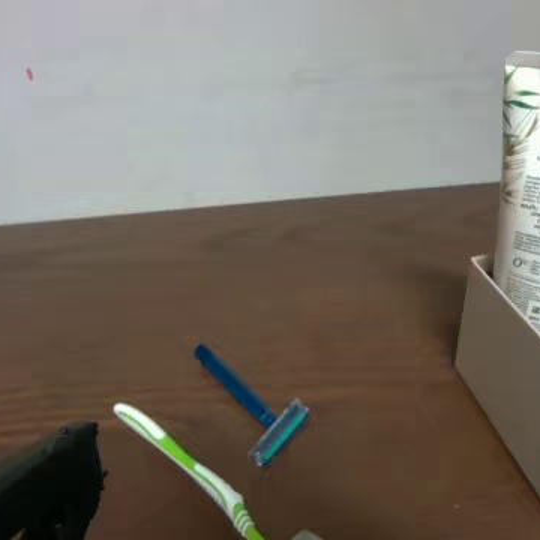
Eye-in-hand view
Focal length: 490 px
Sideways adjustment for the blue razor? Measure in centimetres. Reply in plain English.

The sideways correction needed to align the end effector with the blue razor is 2.5 cm to the left.

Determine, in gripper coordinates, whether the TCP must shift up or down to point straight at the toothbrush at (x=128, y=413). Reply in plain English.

In gripper coordinates, pointing straight at the toothbrush at (x=128, y=413) requires the gripper to move down.

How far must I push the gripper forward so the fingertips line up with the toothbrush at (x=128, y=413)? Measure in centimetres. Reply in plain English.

Along where the gripper points, the separation between its tips and the toothbrush at (x=128, y=413) is 16.7 cm.

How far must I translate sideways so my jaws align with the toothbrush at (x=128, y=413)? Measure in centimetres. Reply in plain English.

The side offset from the fingertips to the toothbrush at (x=128, y=413) works out to 12.5 cm to the left.

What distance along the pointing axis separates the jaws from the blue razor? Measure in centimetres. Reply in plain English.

Projected onto the approach axis, the distance from the fingertips to the blue razor comes to 15.8 cm.

